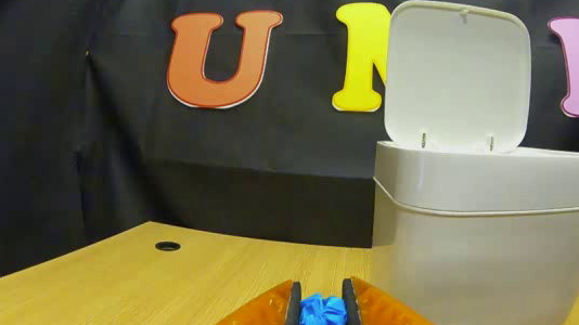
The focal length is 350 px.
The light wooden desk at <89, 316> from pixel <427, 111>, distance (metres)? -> 0.498
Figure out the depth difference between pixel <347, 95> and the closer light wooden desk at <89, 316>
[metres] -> 0.402
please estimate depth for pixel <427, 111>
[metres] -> 0.358
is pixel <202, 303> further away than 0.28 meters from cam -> Yes
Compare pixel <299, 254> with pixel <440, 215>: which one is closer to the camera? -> pixel <440, 215>
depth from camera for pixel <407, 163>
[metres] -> 0.205
